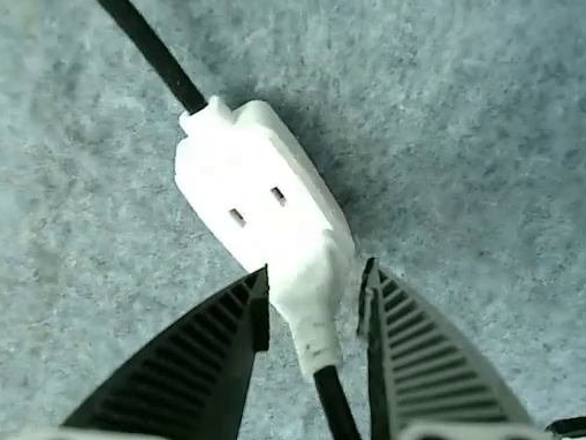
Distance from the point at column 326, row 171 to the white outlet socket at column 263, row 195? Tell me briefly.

I'd say 2.8 cm.

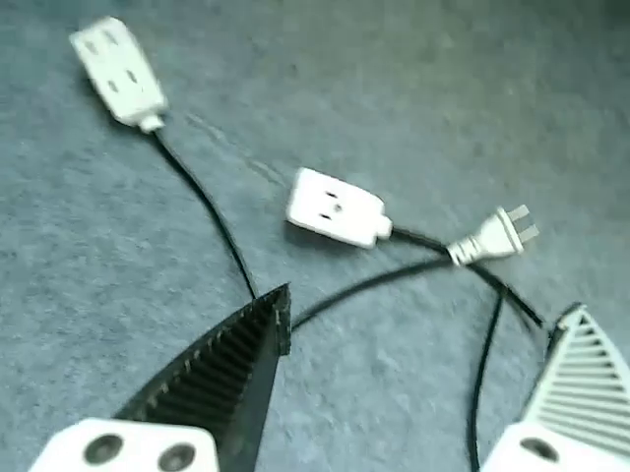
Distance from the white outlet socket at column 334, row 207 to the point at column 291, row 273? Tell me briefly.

I'd say 4.9 cm.

